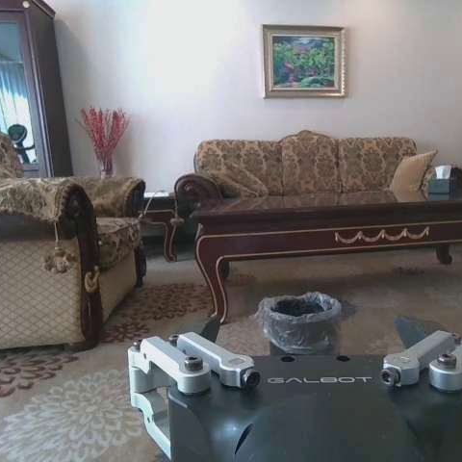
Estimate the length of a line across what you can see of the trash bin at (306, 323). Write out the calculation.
Physical size ≈ 23.2 cm
Opposite edges: (260, 323), (338, 323)
Size in pixels = 338 - 260 = 78 px
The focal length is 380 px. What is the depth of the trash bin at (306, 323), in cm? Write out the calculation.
Distance = focal length * physical size / size in pixels = 380 * 23.2 / 78 = 113.0 cm
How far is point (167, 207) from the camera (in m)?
2.850
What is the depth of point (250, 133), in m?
3.668
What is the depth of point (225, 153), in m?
3.369
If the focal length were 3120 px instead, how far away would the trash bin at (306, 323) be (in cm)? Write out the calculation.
Distance = focal length * physical size / size in pixels = 3120 * 23.2 / 78 = 928.0 cm
